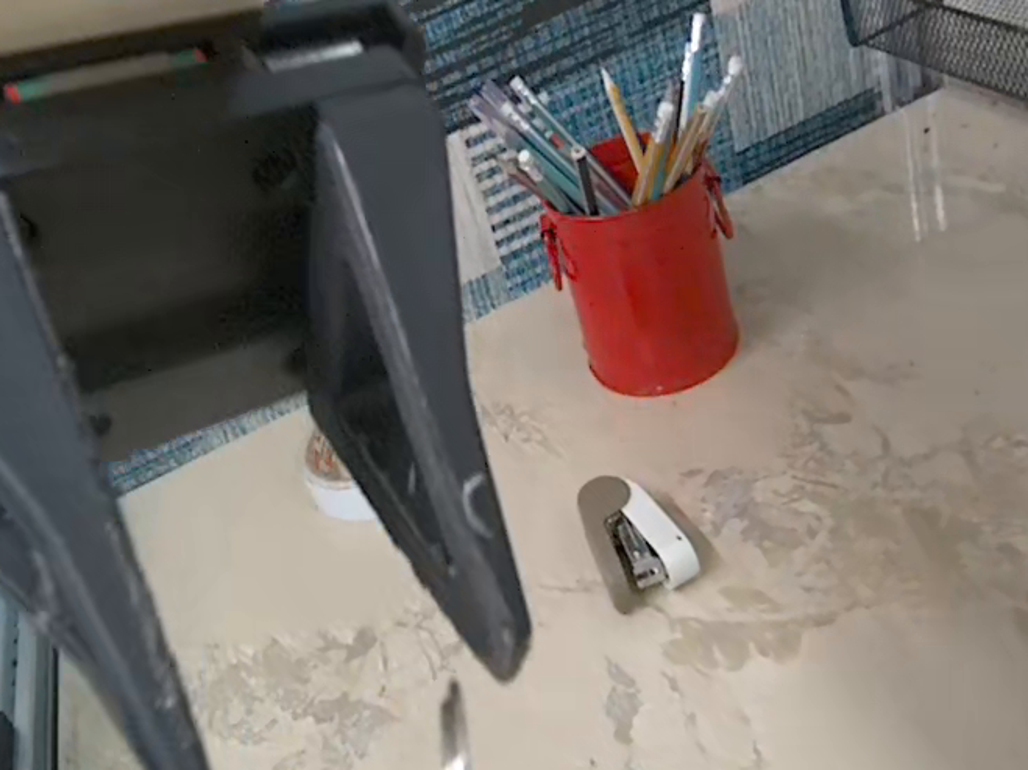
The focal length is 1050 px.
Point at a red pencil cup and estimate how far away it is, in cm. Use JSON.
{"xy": [637, 270], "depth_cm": 57.1}
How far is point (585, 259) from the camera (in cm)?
58.2
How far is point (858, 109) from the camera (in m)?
0.866
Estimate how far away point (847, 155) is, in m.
0.765
